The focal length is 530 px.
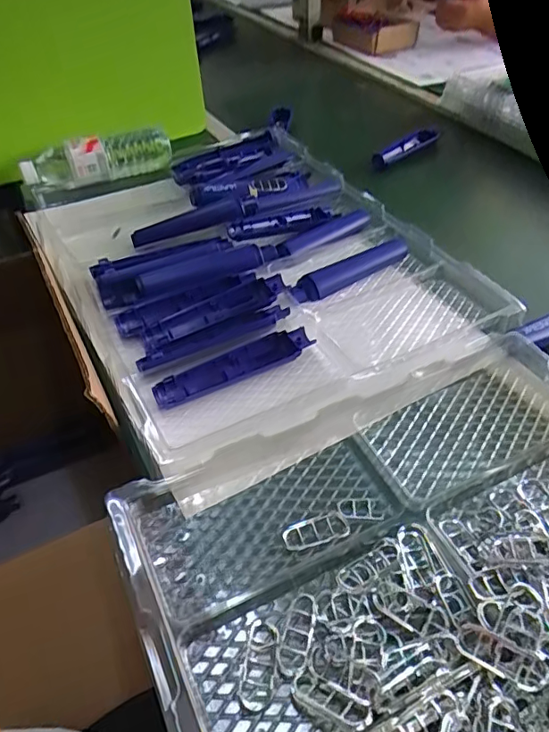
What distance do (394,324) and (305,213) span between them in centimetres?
24.2

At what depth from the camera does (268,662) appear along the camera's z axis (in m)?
0.35

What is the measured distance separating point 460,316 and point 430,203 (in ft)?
1.86

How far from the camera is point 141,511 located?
16.43 inches

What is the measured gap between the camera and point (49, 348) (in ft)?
2.65

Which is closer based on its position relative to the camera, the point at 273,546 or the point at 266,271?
the point at 273,546

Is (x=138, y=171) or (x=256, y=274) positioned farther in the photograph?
(x=138, y=171)

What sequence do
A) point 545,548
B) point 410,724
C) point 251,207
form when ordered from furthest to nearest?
point 251,207, point 545,548, point 410,724

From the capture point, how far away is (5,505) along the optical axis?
841mm

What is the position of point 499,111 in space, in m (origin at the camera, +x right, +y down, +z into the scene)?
(0.412, -0.467, 0.973)

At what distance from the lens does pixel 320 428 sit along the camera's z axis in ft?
1.55

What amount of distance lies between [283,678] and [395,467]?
7.58 inches

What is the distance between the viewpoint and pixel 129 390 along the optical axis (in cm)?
51.3

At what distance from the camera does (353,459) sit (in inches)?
18.32

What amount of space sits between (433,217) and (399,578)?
0.89m

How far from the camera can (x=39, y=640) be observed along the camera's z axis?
1.693 feet

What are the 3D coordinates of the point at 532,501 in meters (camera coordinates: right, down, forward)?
(0.211, 0.110, 0.434)

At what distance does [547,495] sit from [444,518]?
0.09m

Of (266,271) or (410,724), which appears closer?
(410,724)

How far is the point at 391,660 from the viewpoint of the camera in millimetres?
344

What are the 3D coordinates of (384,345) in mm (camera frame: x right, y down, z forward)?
(116, -21, 563)

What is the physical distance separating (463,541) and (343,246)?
0.42 meters

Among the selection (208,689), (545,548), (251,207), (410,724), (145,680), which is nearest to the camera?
(410,724)
